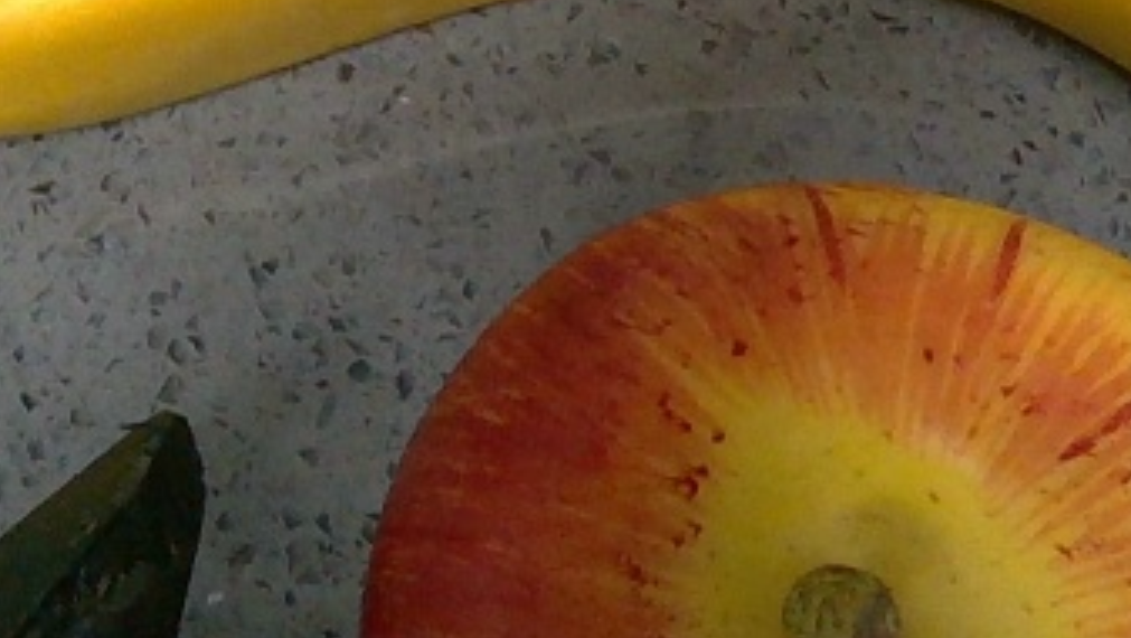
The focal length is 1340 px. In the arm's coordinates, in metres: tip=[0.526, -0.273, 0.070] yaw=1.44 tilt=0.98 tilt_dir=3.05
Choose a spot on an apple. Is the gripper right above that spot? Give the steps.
Apple: at (860, 569)
Going straight down, the gripper lands at: (733, 436)
Gap right in the image ≈ 0.006 m
Gap up in the image ≈ -0.013 m
Image right, in the arm's axes = (cos(yaw), sin(yaw)) = (cos(1.44), sin(1.44)) = (0.130, 0.991)
Image up, in the arm's axes = (-sin(yaw), cos(yaw)) = (-0.991, 0.130)
Move = gap right × image right + gap up × image up = 0.006 × (0.130, 0.991) + (-0.013) × (-0.991, 0.130) = (0.014, 0.004) m
New position = tip + move = (0.526, -0.273) + (0.014, 0.004) = (0.540, -0.269) m
Distance to move = √(0.014² + 0.004²) = 0.015 m
Lined up (within 0.02 m)? 0.015 < 0.02, so yes
